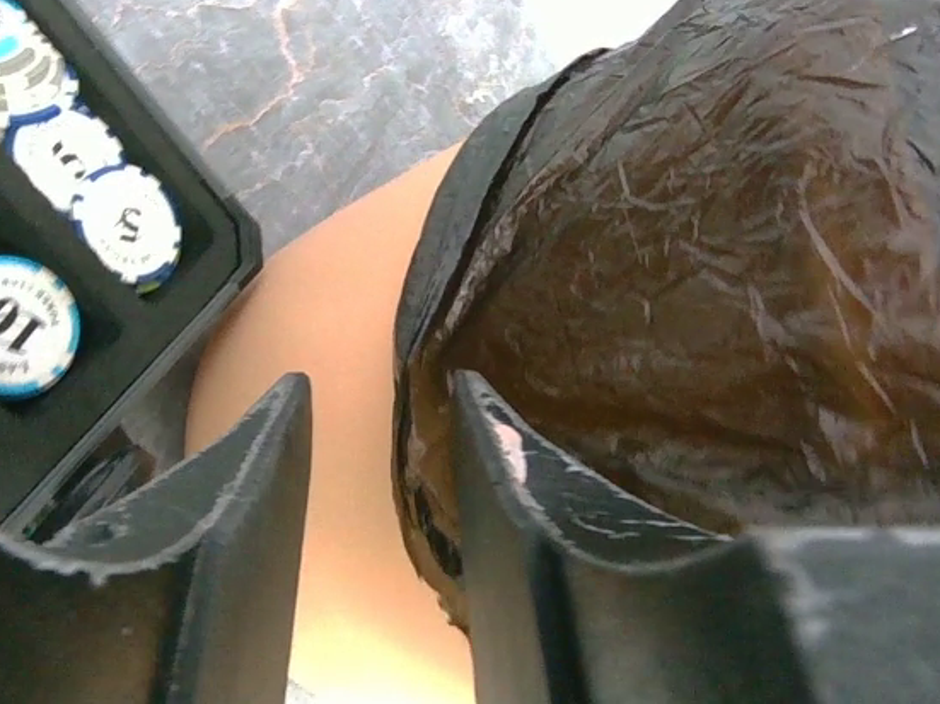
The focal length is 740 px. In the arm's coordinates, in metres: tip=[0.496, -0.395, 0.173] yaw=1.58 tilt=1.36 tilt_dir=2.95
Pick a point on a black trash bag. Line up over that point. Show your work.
Black trash bag: at (751, 270)
Spot straight below the gripper: (143, 461)
Error right in the picture ≈ 0.020 m
Error up in the picture ≈ 0.010 m
Picture right, in the arm's axes = (cos(yaw), sin(yaw)) = (cos(1.58), sin(1.58)) = (-0.009, 1.000)
Picture up, in the arm's axes = (-sin(yaw), cos(yaw)) = (-1.000, -0.009)
Move = error right · picture right + error up · picture up = 0.020 · (-0.009, 1.000) + 0.010 · (-1.000, -0.009) = (-0.010, 0.020) m
Target = tip + move = (0.496, -0.395) + (-0.010, 0.020) = (0.486, -0.375) m
Length of the move = √((-0.010)² + 0.020²) = 0.022 m
Already lined up (within 0.02 m)? 0.022 ≥ 0.02, so no
